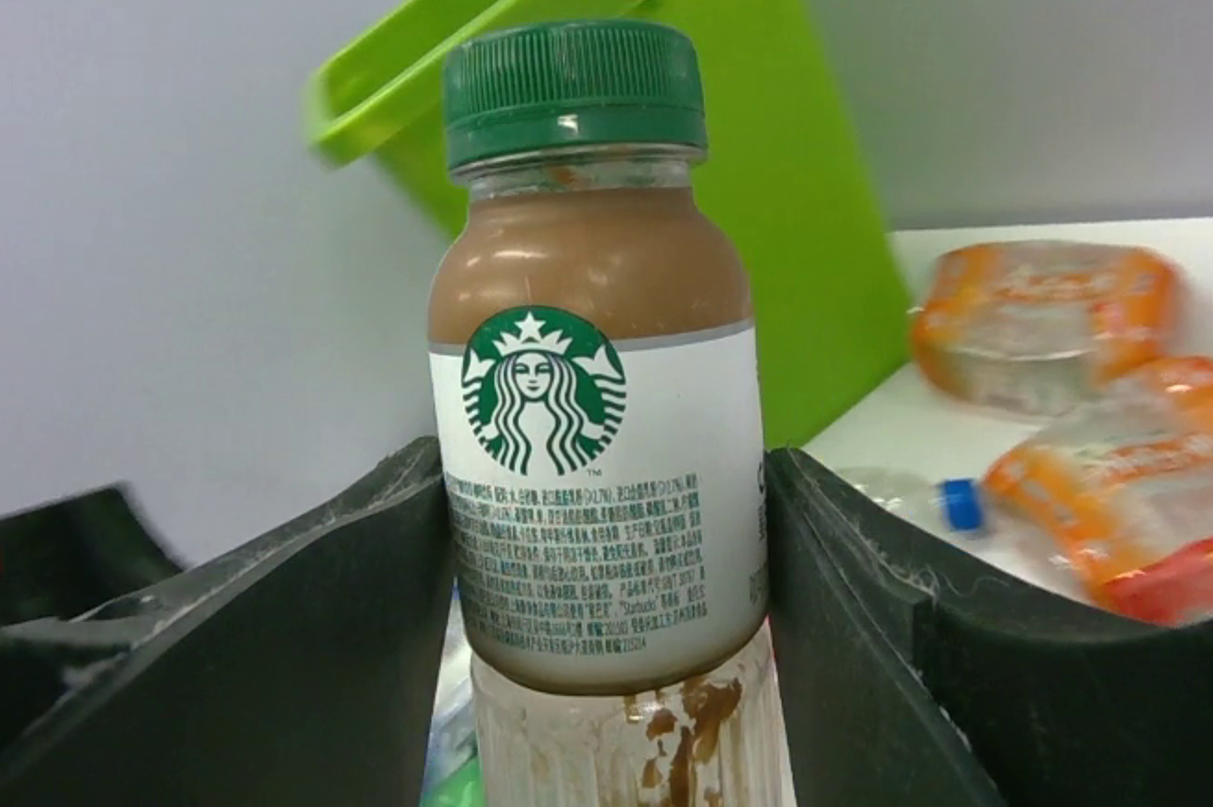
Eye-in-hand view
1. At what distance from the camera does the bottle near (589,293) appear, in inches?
Roughly 3.8 in.
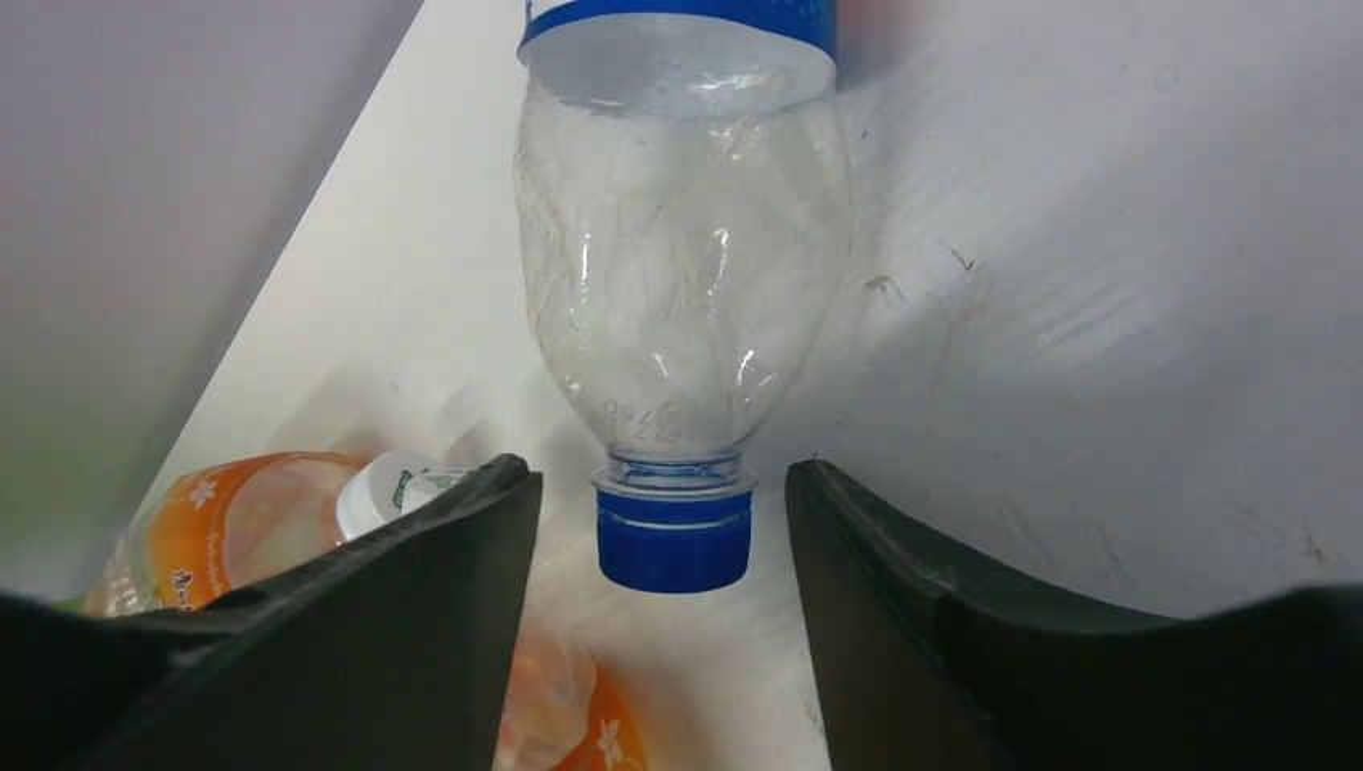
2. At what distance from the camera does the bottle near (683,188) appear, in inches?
Roughly 5.0 in.
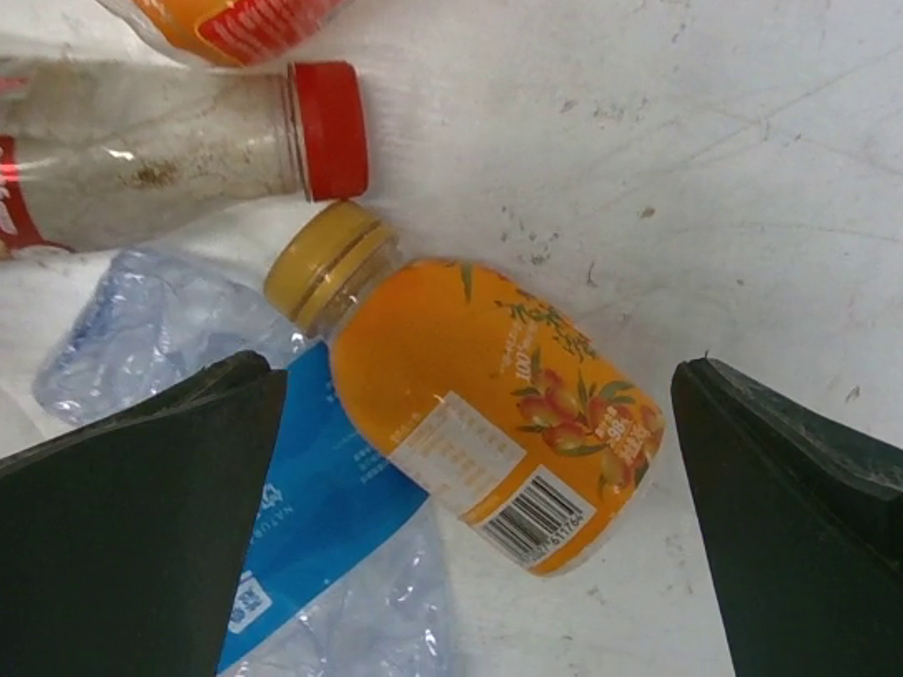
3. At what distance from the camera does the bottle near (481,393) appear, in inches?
Roughly 7.3 in.
